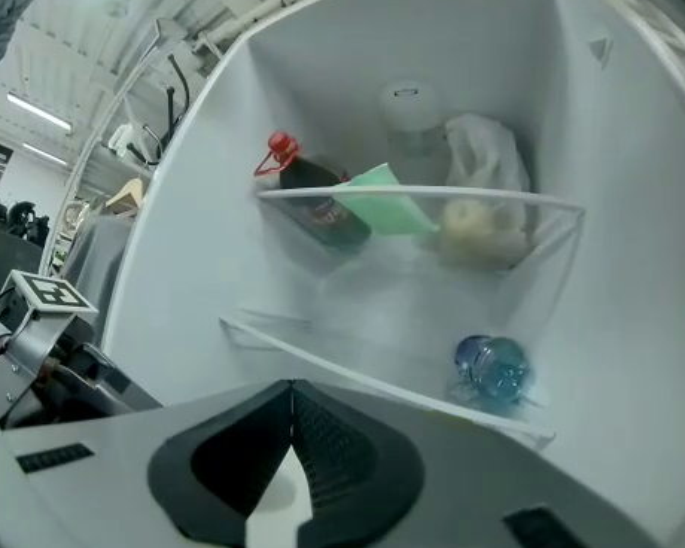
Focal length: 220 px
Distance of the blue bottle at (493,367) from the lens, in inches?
9.5 in

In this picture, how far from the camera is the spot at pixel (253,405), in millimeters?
75 mm

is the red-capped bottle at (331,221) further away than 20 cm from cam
yep

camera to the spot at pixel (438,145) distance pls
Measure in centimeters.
38.7 cm

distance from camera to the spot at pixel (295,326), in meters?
0.482 m

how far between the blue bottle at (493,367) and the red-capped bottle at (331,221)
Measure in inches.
12.6 in

